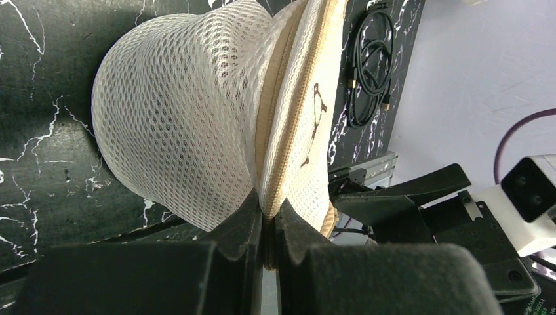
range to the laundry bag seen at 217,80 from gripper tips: 6.2 centimetres
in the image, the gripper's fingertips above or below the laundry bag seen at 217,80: below
